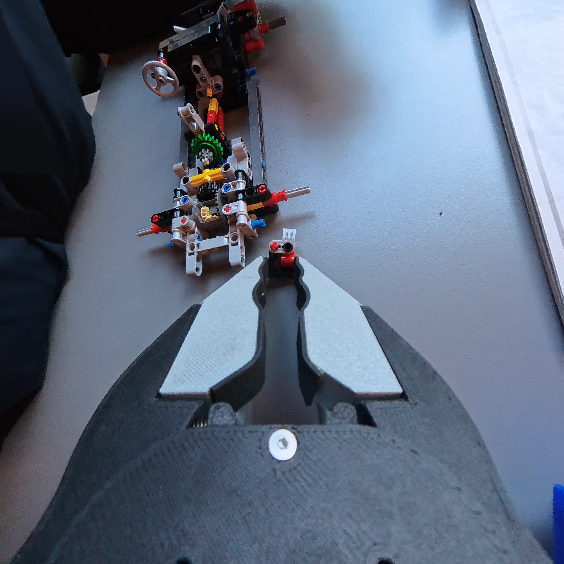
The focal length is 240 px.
(1) Next: the point at column 377, row 383 or the point at column 276, row 118, which is closer to the camera?
Solution: the point at column 377, row 383
(2) How far does the point at column 458, row 202 lie from the point of view of this shot? Answer in mm.
Solution: approx. 137 millimeters
(3) Depth reading at the point at column 517, row 350? Answer in mm.
Solution: approx. 112 millimeters
(4) Taking depth into account, what's the distance between the point at column 313, row 87 and the point at column 362, row 393? Answer in mm.
Solution: approx. 225 millimeters
(5) Depth-wise, the point at column 302, row 231 or the point at column 313, row 87: which comes first?
Solution: the point at column 302, row 231
